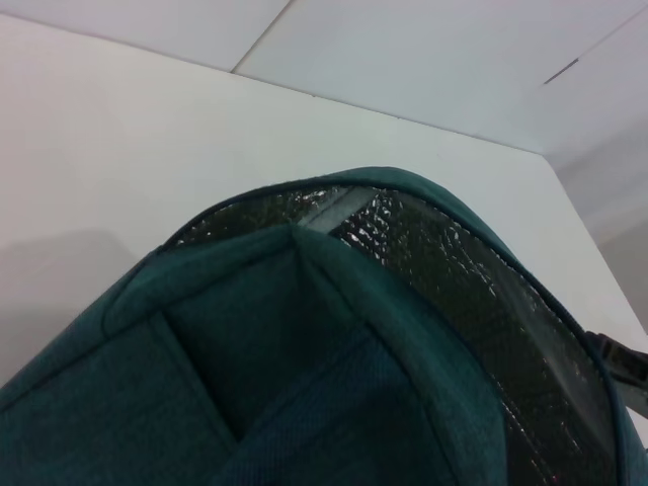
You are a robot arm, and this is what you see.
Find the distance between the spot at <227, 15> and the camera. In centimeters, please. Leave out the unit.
43.6

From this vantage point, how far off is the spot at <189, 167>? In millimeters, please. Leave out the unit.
421

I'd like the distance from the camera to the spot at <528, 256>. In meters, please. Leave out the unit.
0.727

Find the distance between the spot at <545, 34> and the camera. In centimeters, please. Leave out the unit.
60.6

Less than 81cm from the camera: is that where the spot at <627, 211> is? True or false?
false

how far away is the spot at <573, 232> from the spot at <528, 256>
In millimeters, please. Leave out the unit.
175

